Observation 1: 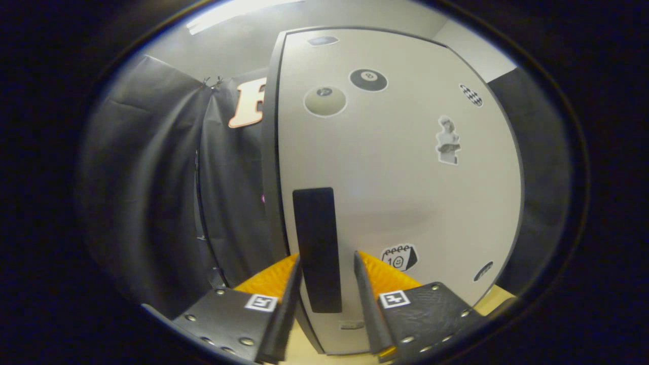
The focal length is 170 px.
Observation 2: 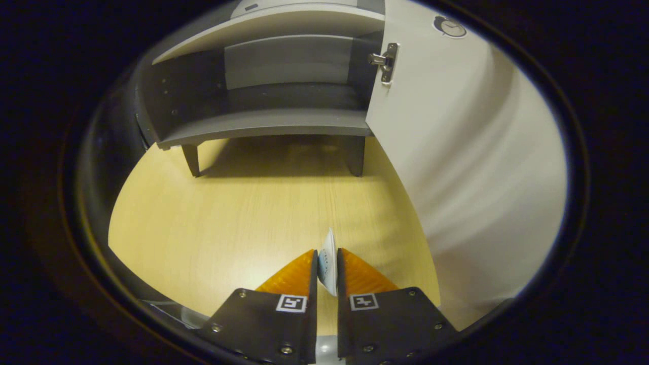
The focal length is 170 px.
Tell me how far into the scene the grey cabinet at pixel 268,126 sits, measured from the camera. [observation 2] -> 7.2 in
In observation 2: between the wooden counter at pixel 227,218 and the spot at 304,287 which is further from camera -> The wooden counter at pixel 227,218
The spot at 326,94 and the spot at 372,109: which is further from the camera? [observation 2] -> The spot at 326,94
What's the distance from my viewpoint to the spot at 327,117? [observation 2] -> 8.2 in
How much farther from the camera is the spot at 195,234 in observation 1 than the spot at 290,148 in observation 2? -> 7.5 in
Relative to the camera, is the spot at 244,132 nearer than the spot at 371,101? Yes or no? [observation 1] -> No
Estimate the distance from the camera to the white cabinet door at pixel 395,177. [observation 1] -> 5.8 in
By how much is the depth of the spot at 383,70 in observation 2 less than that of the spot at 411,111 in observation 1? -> 1.4 in
